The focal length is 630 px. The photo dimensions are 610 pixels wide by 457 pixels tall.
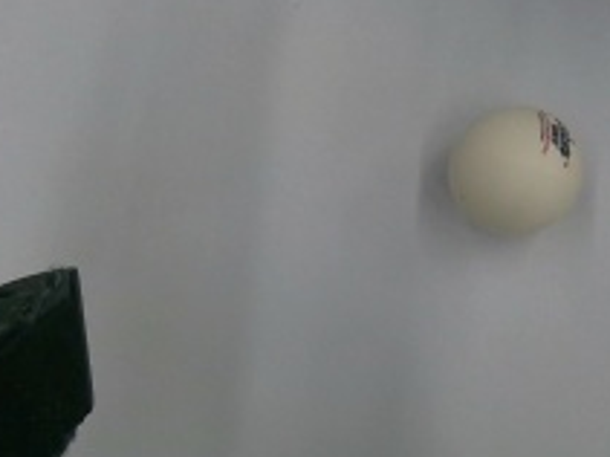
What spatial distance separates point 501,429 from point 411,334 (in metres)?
0.043

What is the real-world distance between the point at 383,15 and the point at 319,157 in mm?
59

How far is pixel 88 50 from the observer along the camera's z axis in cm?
26.1

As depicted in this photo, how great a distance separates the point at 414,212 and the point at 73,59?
15.2 centimetres

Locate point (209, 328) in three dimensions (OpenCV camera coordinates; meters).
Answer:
(-0.035, 0.037, 0.232)

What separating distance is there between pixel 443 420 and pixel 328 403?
4.0cm

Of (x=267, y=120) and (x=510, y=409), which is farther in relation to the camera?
(x=267, y=120)

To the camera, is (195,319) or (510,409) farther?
(195,319)

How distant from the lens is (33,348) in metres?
0.075

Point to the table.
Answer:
(203, 120)

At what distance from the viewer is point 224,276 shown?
23.4 cm

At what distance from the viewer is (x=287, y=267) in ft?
0.751

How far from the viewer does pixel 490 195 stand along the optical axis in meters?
0.184

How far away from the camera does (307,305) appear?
22.5 centimetres

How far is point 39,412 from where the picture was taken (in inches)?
2.96

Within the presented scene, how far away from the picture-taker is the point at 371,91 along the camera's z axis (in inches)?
9.16

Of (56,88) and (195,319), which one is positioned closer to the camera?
(195,319)

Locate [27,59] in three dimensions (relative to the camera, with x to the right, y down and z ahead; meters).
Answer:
(-0.114, -0.069, 0.266)
